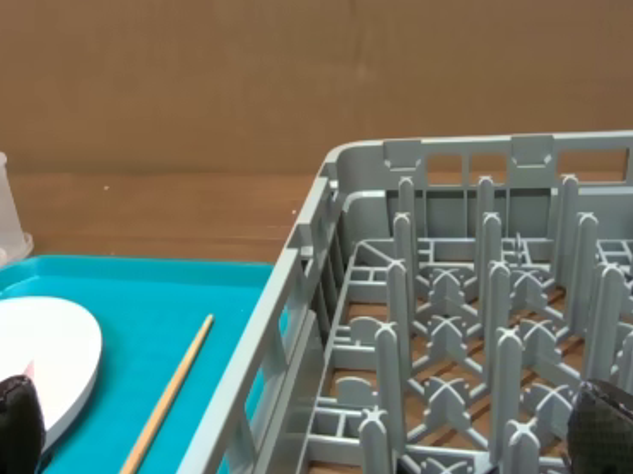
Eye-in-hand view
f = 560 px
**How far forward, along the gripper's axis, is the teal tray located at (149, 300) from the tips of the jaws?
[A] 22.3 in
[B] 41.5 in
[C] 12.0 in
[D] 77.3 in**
C

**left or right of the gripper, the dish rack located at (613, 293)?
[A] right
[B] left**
A

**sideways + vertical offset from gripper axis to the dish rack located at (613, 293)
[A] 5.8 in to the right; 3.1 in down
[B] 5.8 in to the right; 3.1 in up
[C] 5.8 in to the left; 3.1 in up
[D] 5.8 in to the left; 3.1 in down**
A

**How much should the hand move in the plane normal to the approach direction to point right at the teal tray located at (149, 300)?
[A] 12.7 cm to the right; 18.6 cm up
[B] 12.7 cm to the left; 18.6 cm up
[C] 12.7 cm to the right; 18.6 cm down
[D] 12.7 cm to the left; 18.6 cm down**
D

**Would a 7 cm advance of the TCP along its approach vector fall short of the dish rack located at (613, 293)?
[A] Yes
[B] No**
A

